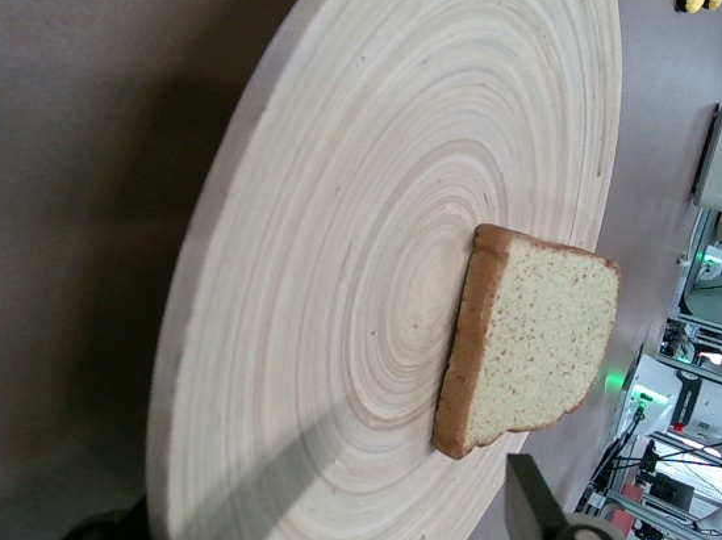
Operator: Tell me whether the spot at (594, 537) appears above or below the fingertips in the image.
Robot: below
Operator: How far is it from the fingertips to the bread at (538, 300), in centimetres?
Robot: 14.2cm
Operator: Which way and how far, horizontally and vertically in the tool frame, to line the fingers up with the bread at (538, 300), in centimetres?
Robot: 8.7cm right, then 3.9cm up
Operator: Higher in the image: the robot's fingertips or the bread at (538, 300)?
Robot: the bread at (538, 300)
